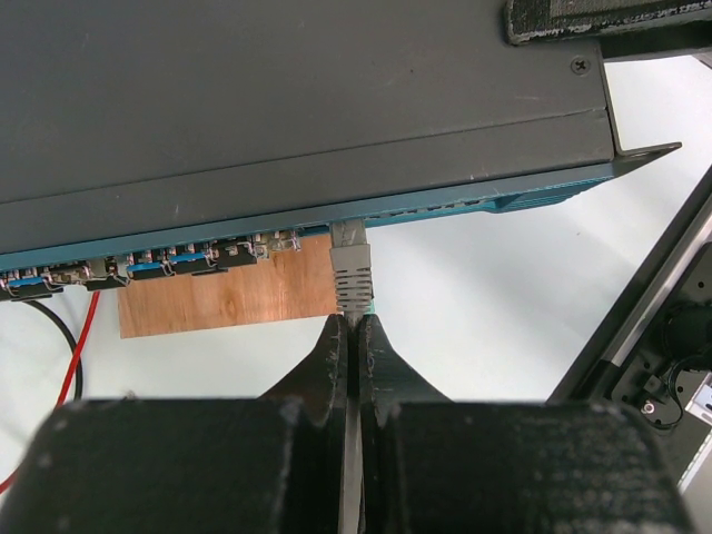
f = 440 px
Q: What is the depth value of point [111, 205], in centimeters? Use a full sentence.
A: Measured from the camera, point [111, 205] is 13.4 cm away.
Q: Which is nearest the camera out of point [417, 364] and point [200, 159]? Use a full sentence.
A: Of the two, point [417, 364] and point [200, 159], the one nearest the camera is point [200, 159].
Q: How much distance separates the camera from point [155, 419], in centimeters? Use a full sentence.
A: From the viewpoint of this photo, point [155, 419] is 3.4 cm away.
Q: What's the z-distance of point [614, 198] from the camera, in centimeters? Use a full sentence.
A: The depth of point [614, 198] is 44.9 cm.
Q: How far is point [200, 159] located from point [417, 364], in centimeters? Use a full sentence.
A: The real-world distance between point [200, 159] and point [417, 364] is approximately 34.7 cm.
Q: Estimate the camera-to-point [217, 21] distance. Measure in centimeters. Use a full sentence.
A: The distance from the camera to point [217, 21] is 13.6 cm.
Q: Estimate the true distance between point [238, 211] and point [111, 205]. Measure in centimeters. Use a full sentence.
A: As the crow flies, point [238, 211] to point [111, 205] is 4.0 cm.
